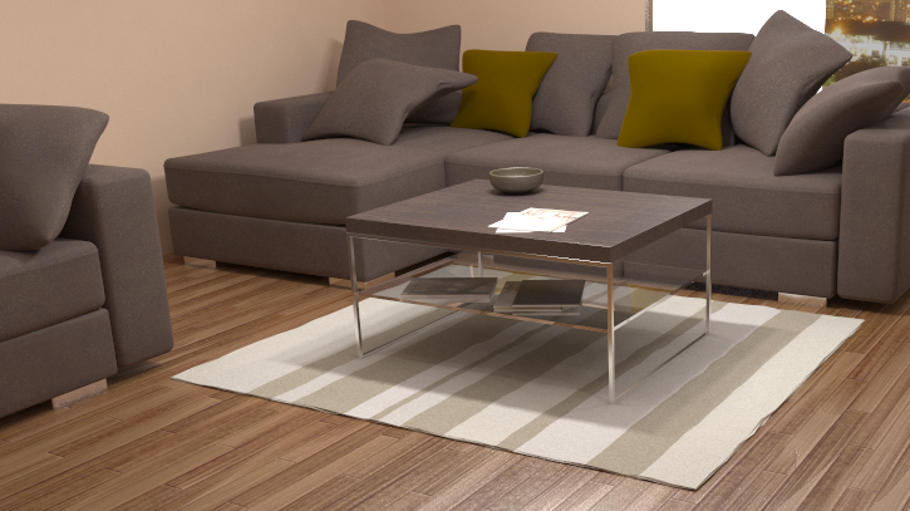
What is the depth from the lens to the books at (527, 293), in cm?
412.4
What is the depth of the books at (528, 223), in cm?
400.0
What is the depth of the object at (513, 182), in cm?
453.2
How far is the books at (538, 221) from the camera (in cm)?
400.8
